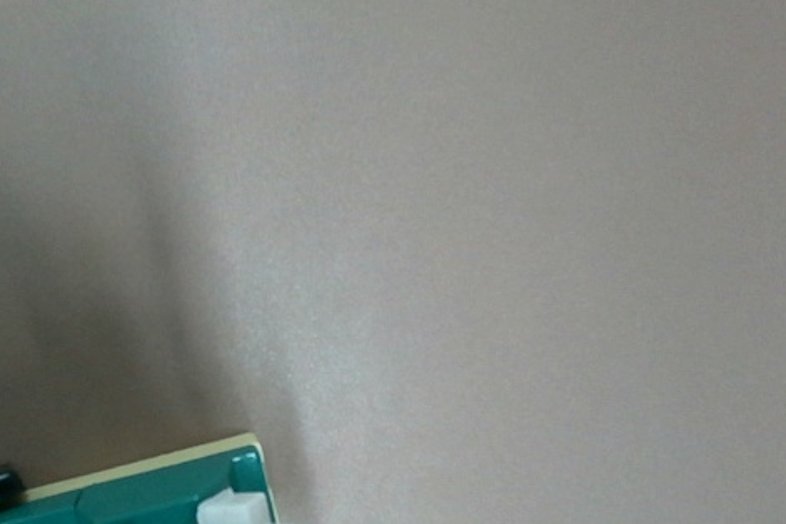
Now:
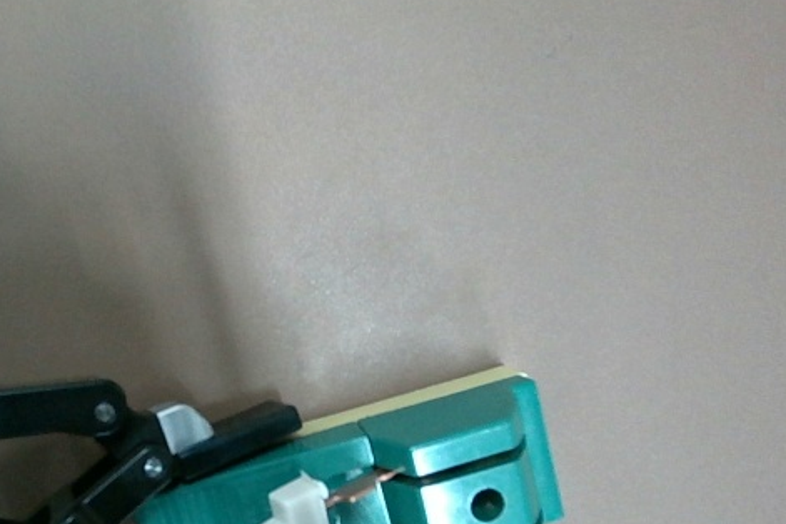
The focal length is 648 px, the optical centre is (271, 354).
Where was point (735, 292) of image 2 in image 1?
[486, 366]
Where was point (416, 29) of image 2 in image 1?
[165, 100]
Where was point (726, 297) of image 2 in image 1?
[478, 370]
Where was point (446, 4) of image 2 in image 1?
[195, 77]
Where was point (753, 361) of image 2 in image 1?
[506, 433]
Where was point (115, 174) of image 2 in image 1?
out of view
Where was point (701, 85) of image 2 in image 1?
[448, 167]
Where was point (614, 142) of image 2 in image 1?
[365, 217]
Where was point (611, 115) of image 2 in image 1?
[361, 191]
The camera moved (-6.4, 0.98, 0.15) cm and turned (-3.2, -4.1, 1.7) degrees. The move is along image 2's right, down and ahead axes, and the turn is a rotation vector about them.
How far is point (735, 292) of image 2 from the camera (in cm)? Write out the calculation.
Match in image 1: (486, 366)
Lens distortion: small
Corrected for the turn = (486, 366) rotated by (3.2, 4.1, -1.7) degrees = (539, 322)
Shift in x = 539 - 735 = -196 px
Pixels from centre = 539 - 271 = 268 px
Depth = (focal length × move right - pixels from centre × move ahead) / shift = (648 × (-6.4) - 268 × 0.15) / (-196) = (-4147.2 - 40.2) / (-196) = -4187.4 / (-196) = 21.4 cm
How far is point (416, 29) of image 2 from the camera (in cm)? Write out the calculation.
Match in image 1: (165, 100)
Lens distortion: small
Corrected for the turn = (165, 100) rotated by (3.2, 4.1, -1.7) degrees = (202, 63)
Shift in x = 202 - 416 = -214 px
Pixels from centre = 202 - 271 = -69 px
Depth = (focal length × move right - pixels from centre × move ahead) / shift = (648 × (-6.4) - (-69) × 0.15) / (-214) = (-4147.2 - (-10.35)) / (-214) = -4136.85 / (-214) = 19.3 cm
